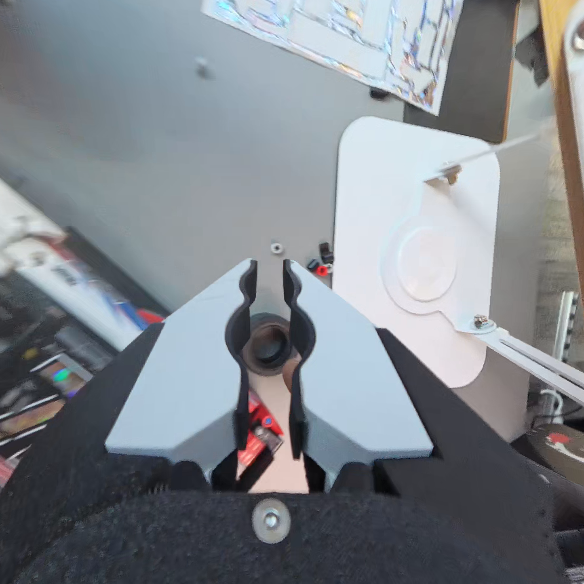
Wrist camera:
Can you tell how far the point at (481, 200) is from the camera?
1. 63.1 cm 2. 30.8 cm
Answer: 2
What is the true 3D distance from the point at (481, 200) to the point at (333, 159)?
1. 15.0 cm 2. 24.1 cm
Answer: 1
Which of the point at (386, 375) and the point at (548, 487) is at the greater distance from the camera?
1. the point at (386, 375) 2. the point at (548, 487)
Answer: 2
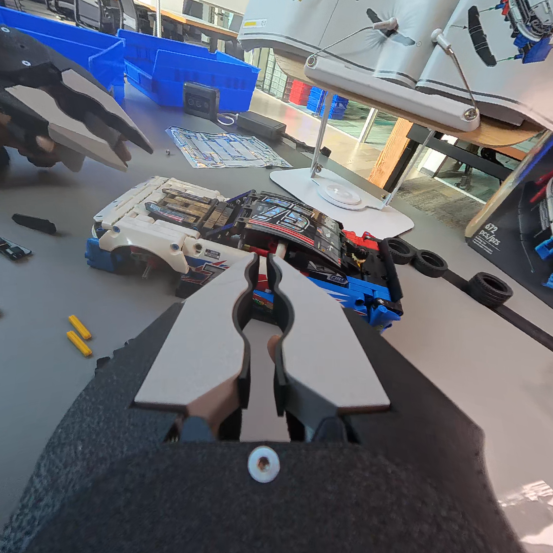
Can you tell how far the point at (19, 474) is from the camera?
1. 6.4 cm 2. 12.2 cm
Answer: 2
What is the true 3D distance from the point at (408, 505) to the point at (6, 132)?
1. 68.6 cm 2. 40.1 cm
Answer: 2
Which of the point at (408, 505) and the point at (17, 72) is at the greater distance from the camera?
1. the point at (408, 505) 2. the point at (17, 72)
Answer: 2
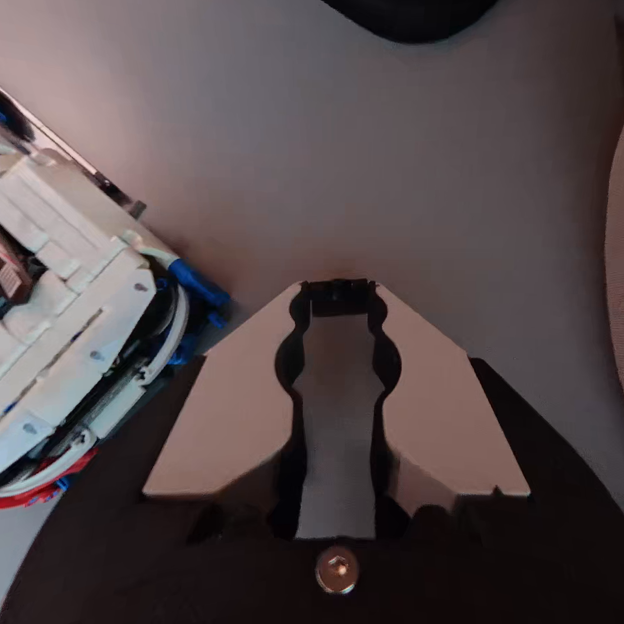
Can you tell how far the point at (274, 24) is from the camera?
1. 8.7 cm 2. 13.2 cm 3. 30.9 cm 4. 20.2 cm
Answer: 4
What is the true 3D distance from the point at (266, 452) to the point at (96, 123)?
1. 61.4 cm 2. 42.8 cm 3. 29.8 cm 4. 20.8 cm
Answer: 4
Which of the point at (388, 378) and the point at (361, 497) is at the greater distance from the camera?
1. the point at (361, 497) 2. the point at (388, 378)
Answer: 1
